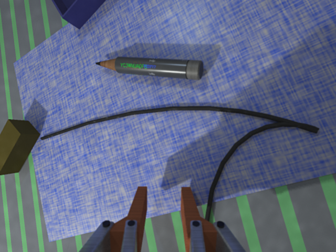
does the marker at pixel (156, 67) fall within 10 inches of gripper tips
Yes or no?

Yes.

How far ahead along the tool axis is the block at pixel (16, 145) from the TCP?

2.6 inches.

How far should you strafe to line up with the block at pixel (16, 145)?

Left by 6.7 inches.

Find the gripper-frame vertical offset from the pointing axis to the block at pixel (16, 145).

Up by 1.0 inches.

